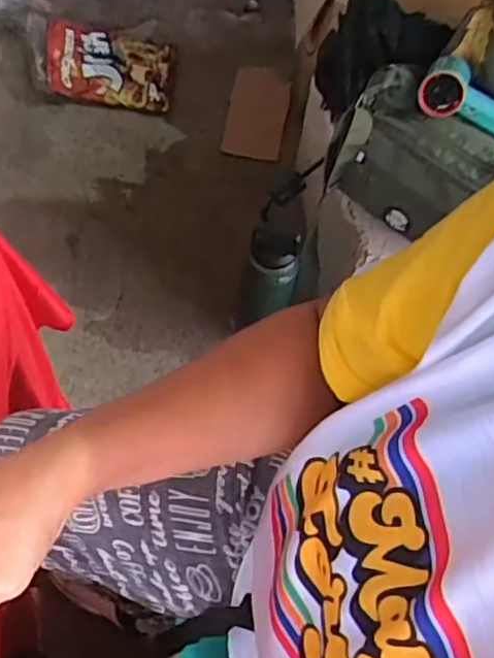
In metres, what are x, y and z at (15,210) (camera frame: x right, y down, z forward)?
(-0.466, -0.237, 1.307)

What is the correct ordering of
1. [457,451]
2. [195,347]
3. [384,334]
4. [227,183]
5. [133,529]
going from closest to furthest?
[457,451], [384,334], [133,529], [195,347], [227,183]

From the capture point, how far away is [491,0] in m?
0.86

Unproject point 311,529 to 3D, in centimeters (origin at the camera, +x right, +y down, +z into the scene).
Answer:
(3.3, 10.3, 32.8)

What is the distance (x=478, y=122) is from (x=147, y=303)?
0.63 meters

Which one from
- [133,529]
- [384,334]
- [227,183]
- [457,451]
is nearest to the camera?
[457,451]

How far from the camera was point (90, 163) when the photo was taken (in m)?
1.37

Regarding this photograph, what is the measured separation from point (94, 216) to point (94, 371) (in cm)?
34.7

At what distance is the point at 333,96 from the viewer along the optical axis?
1045mm

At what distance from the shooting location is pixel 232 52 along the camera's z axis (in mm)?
1447

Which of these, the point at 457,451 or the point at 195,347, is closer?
the point at 457,451

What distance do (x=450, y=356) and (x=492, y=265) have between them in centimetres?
3.8

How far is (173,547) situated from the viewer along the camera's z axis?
0.53 meters

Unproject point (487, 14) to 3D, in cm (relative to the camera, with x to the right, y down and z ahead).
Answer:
(29.8, -38.9, 87.0)

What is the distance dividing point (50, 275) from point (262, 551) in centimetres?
95.3

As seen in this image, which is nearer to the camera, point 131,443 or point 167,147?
point 131,443

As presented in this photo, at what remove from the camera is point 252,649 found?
413mm

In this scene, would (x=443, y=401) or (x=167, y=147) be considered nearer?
(x=443, y=401)

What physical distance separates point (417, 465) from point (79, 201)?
1.18 metres

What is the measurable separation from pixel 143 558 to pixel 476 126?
0.70 meters

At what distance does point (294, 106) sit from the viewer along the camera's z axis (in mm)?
1323

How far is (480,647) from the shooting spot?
0.23 meters

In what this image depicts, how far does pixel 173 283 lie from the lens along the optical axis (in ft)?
4.09
